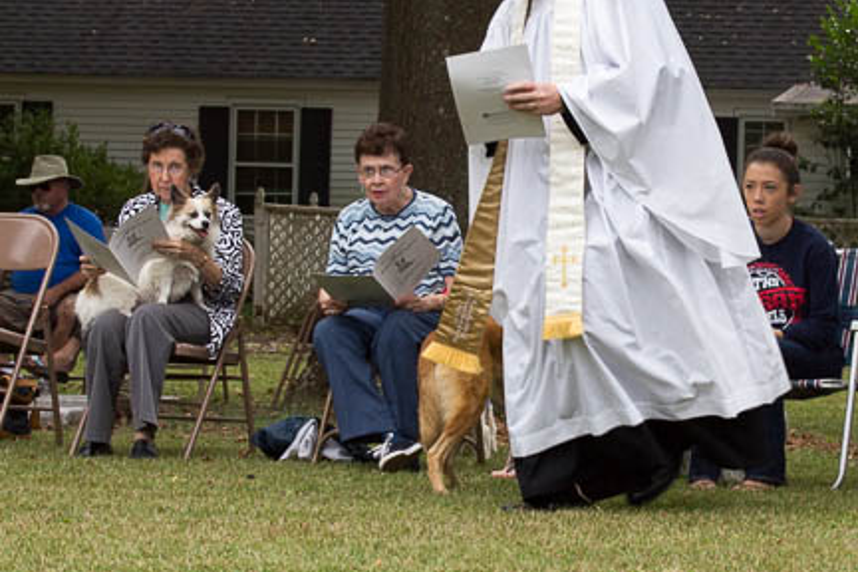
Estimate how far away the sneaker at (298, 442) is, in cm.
1654.0
